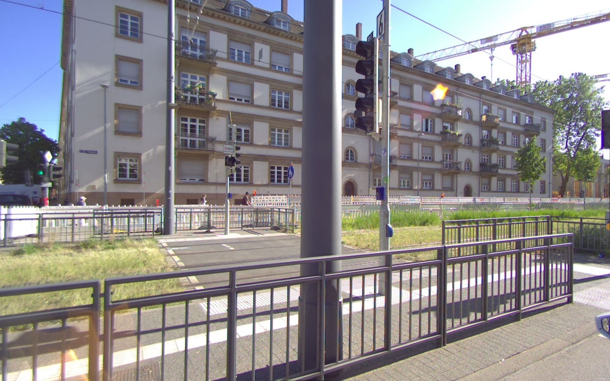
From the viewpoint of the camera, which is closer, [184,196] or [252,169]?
[184,196]

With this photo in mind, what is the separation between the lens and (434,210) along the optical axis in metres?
20.6

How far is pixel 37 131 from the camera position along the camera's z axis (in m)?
44.9

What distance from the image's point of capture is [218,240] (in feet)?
33.1

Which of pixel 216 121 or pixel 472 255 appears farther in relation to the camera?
pixel 216 121

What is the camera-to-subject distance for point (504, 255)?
310 inches

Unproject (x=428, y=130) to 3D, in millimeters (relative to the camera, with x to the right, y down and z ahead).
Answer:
(14111, -6936, 36399)

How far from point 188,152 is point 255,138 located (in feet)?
17.9

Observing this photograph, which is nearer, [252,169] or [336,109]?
[336,109]

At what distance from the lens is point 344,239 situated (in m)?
10.2

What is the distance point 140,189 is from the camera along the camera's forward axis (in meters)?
21.8

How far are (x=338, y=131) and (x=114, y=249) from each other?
7955 millimetres

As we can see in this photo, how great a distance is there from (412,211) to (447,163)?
22079 millimetres

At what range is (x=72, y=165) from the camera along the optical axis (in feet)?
67.5

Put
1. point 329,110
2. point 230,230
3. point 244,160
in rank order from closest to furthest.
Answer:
point 329,110, point 230,230, point 244,160

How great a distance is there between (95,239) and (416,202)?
1656cm

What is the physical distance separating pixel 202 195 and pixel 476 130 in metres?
35.8

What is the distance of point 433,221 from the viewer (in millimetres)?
17244

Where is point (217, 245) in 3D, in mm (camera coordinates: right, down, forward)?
(-2644, 1480, 9193)

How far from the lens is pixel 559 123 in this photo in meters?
53.3

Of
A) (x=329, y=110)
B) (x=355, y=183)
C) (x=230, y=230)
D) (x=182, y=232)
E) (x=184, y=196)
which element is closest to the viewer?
(x=329, y=110)

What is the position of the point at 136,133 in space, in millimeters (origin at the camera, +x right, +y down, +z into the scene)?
(-11788, -3963, 21617)

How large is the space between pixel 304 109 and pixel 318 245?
7.01 meters
